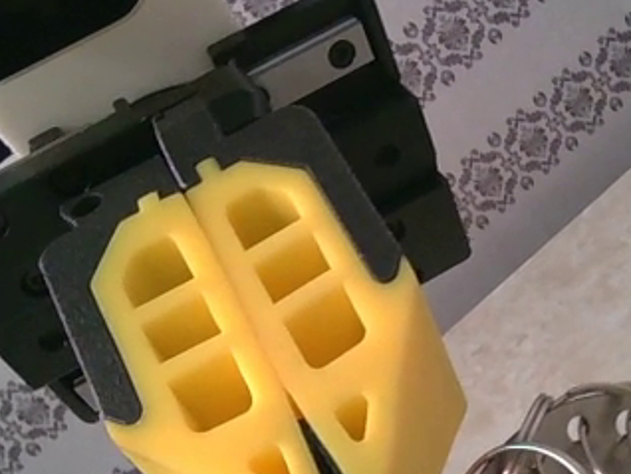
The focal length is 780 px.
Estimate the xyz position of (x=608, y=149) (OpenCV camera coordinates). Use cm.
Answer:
(29.8, -8.9, 78.2)

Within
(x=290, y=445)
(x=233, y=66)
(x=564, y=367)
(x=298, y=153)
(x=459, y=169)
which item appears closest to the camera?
(x=290, y=445)

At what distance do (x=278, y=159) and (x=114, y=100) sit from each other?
0.146 ft

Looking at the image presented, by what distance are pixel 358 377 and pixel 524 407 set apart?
484 mm

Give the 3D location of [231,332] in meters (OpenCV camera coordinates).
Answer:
(-0.012, 0.014, 0.117)

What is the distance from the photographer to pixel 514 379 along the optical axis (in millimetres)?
594

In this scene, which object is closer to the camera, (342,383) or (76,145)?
(342,383)

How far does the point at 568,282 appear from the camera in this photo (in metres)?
0.65

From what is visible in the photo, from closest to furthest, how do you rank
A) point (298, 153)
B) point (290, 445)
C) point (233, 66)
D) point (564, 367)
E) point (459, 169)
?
1. point (290, 445)
2. point (298, 153)
3. point (233, 66)
4. point (564, 367)
5. point (459, 169)

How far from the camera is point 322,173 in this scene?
0.424ft

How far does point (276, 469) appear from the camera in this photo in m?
0.11

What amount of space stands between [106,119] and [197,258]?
4.4 centimetres

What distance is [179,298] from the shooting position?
0.12m

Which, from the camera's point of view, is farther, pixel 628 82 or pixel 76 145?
pixel 628 82

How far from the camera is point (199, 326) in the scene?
12.3 cm

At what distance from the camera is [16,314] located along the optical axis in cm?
15.6

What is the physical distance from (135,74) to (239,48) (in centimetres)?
2.1

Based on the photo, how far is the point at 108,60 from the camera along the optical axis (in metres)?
0.15

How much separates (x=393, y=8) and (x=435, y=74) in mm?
71

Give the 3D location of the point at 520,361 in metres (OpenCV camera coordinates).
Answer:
(0.165, 0.100, 0.610)

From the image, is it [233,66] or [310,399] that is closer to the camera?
[310,399]

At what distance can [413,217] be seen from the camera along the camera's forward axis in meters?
0.18

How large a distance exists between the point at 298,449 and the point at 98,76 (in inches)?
3.33
